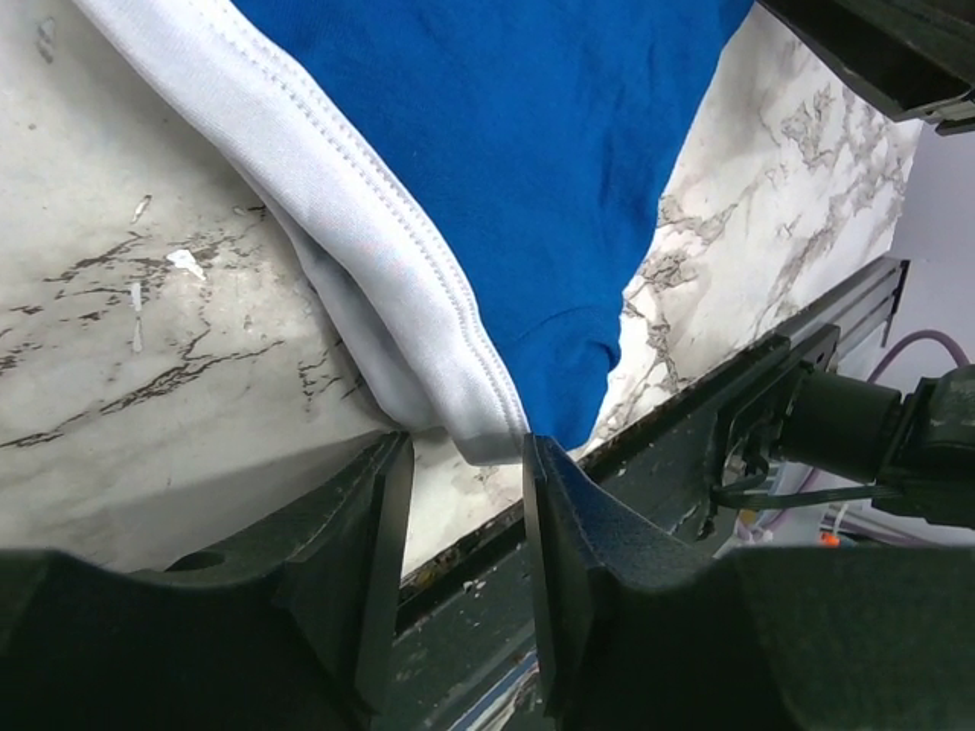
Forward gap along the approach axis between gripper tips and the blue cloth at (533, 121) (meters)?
0.053
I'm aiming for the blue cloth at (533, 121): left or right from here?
right
